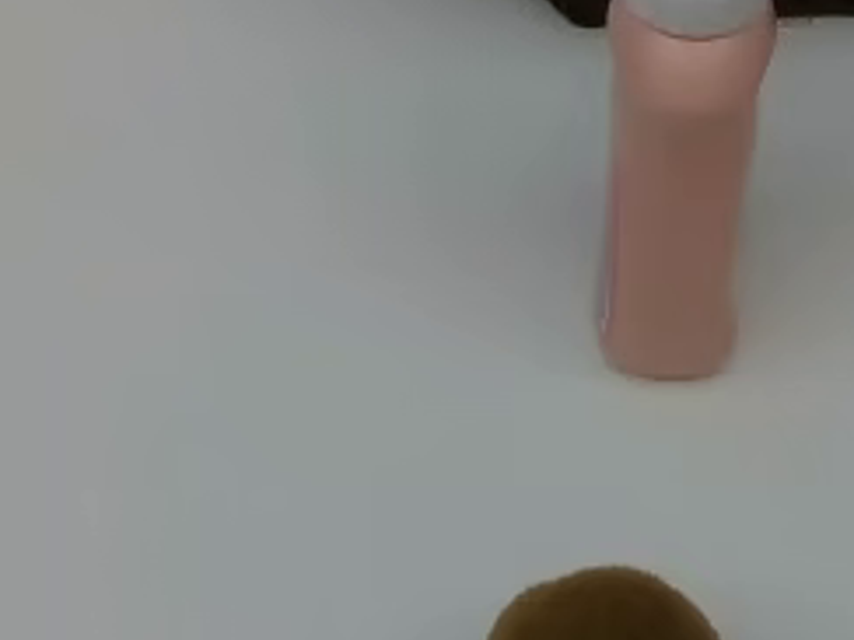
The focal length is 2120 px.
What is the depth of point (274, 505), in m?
0.445
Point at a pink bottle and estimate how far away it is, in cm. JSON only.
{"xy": [691, 19], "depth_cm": 38.7}
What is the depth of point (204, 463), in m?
0.452
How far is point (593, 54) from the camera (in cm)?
52.5
